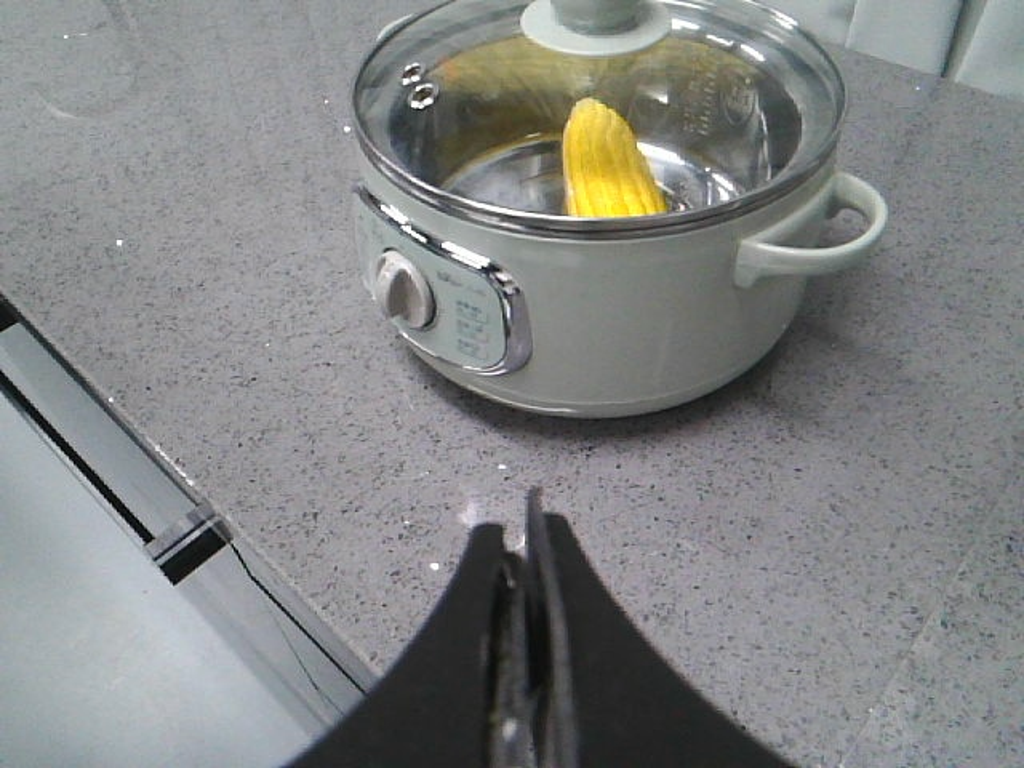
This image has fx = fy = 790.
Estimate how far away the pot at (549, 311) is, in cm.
35.2
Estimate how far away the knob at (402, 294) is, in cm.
37.1
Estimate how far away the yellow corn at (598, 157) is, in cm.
43.6
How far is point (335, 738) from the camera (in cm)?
6.6
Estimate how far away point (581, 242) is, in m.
0.32
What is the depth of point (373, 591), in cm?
35.9
